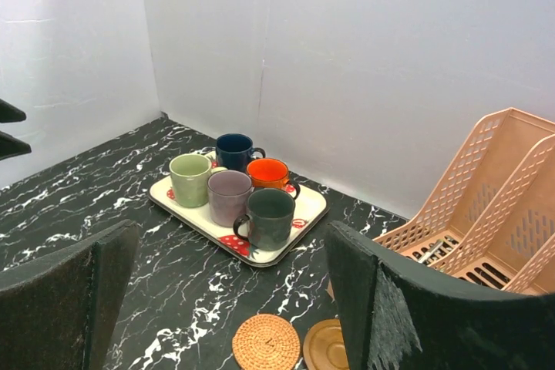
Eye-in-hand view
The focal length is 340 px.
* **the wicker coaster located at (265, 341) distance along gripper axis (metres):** 0.06
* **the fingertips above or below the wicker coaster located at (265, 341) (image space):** above
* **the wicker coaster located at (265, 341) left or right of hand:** right
